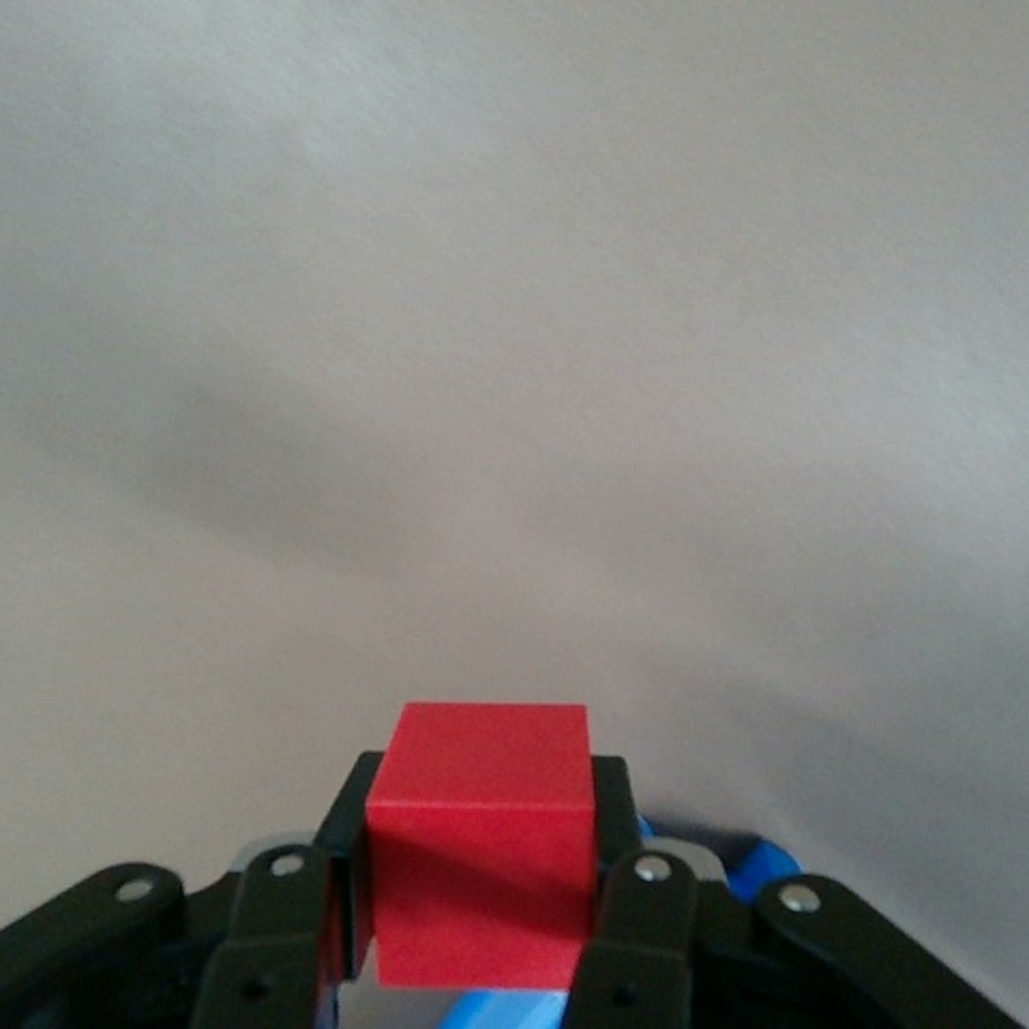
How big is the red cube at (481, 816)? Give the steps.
Actual size ~ 4.5 cm
Endpoints: (481, 704), (481, 987)
Size in the image = 987 - 704 = 283 px
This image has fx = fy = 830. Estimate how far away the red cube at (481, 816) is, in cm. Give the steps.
Distance from the camera = focal length * actual size / size in the image = 830 * 4.5 / 283 = 13.2 cm
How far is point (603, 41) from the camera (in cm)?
25.3
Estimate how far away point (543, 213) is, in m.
0.267
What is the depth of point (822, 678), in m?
0.297
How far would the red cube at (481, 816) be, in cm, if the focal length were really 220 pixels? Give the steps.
Distance from the camera = focal length * actual size / size in the image = 220 * 4.5 / 283 = 3.5 cm
